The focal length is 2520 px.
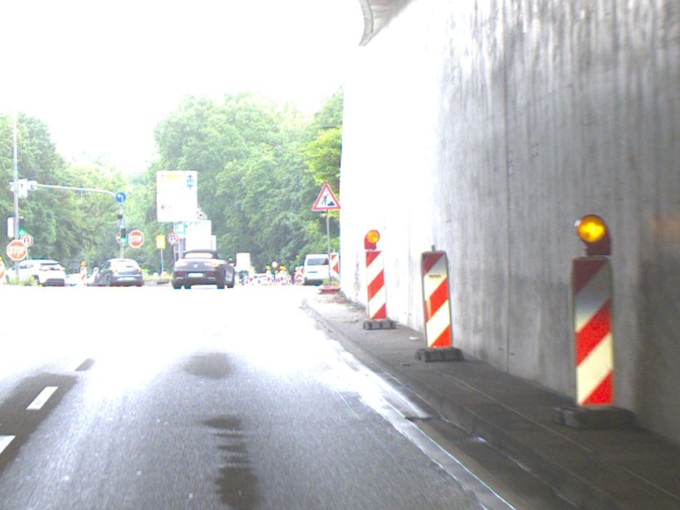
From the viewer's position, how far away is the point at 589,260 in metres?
20.8

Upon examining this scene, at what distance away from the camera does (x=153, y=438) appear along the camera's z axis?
18003 millimetres

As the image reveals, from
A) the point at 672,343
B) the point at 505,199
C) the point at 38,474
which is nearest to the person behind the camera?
the point at 38,474

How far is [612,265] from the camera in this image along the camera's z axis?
17657 millimetres

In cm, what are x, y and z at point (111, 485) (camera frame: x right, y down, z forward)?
(-133, 134, 1470)

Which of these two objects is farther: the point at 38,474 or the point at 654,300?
the point at 654,300

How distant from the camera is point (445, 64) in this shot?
115 feet

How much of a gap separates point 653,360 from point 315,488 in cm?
376

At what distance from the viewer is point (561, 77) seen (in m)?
22.2

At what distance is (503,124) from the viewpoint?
26975mm

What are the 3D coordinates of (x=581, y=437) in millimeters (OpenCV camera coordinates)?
(1558, 1171, 16418)

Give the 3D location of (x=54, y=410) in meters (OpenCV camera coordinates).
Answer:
(-2.39, 1.29, 21.00)

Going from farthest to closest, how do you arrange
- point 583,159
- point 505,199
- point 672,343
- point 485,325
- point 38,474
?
1. point 485,325
2. point 505,199
3. point 583,159
4. point 672,343
5. point 38,474

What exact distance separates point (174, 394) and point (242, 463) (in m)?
6.92

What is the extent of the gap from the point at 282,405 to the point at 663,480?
8.23 metres

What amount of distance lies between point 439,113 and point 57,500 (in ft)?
72.1

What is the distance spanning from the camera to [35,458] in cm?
1657

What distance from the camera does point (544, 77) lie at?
2322 cm

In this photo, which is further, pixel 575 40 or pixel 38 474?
pixel 575 40

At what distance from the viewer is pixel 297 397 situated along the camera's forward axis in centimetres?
2251

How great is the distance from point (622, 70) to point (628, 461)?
4853mm

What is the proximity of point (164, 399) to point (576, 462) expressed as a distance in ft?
26.0

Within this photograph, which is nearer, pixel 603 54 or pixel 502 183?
pixel 603 54
